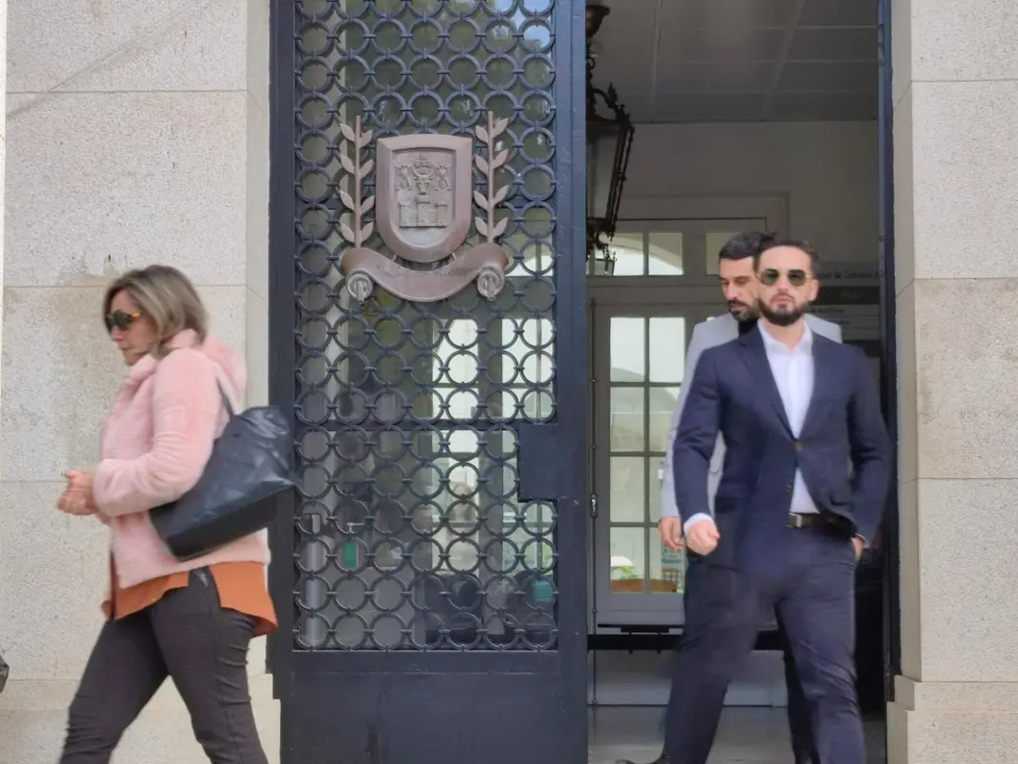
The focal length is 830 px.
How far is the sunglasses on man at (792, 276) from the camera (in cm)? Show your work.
Edges: (758, 277), (806, 278)
Real size: about 14.3 cm
Apparent size = sqrt((806 - 758)^2 + (278 - 277)^2) = 48 px
Depth = focal length * real size / apparent size = 830 * 14.3 / 48 = 247.3 cm
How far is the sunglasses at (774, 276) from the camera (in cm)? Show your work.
Edges: (758, 277), (806, 278)
Real size: about 14.3 cm
Apparent size = sqrt((806 - 758)^2 + (278 - 277)^2) = 48 px
Depth = focal length * real size / apparent size = 830 * 14.3 / 48 = 247.3 cm
